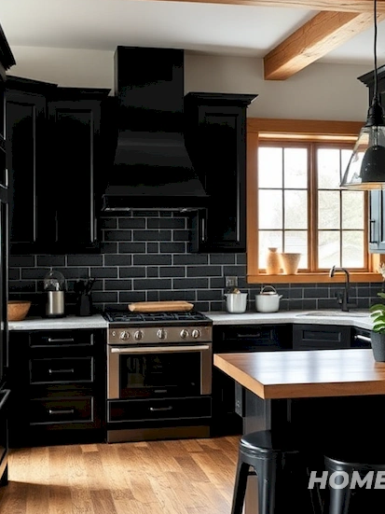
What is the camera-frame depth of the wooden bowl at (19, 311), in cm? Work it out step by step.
Edges: (6, 308), (30, 308)
Real size across the view ≈ 16.8 cm
Size in the image = 30 − 6 = 24 px
Focal length ≈ 860 px
Depth = focal length × real size ÷ size in the image = 860 × 16.8 ÷ 24 = 602.0 cm
